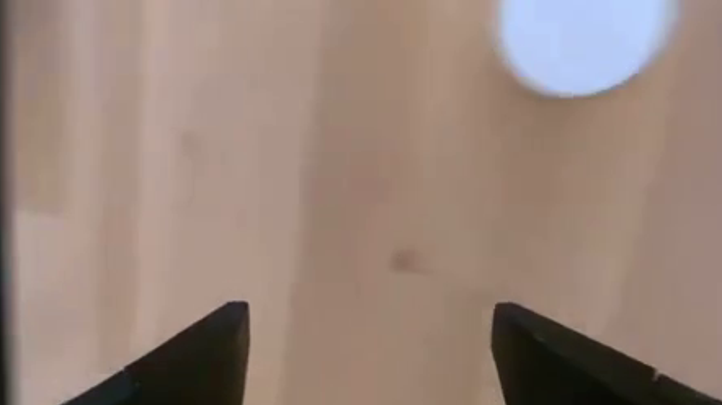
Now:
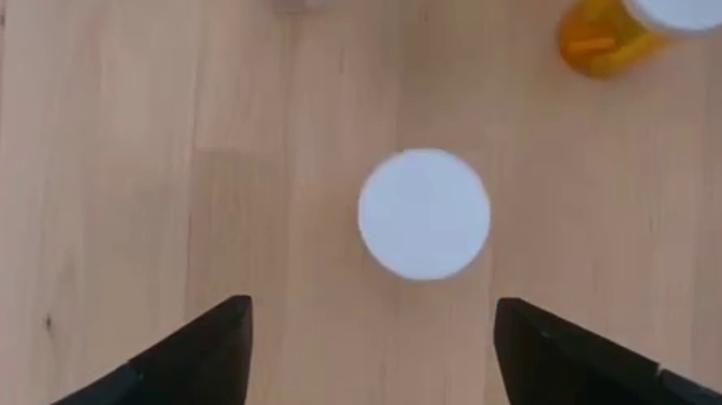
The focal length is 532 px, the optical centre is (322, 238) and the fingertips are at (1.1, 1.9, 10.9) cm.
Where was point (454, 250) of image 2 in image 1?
[612, 64]
